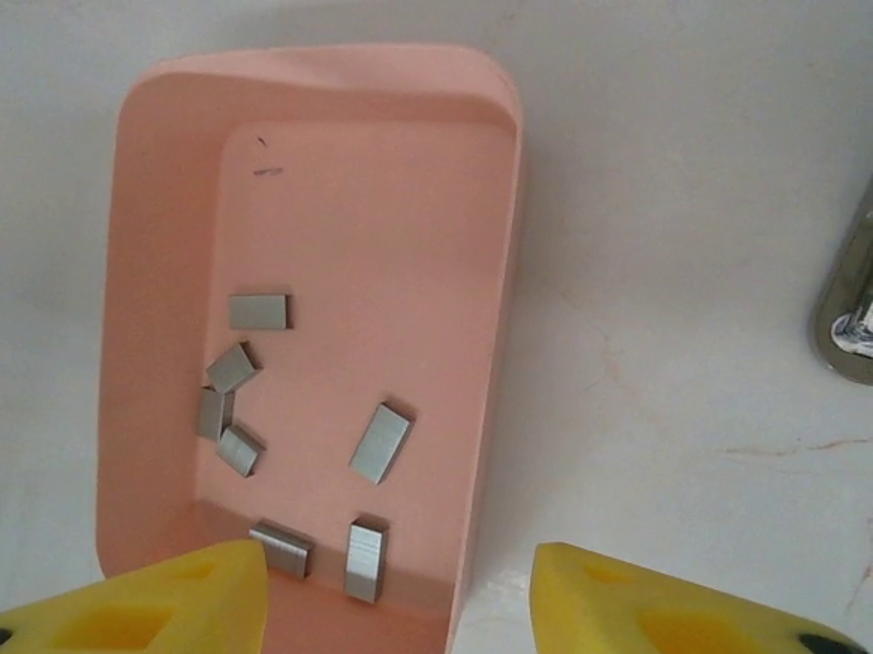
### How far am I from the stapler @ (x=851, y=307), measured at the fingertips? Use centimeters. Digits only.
12.8

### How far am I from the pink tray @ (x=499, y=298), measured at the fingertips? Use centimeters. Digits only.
8.2

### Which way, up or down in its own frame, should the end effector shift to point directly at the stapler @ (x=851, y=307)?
up

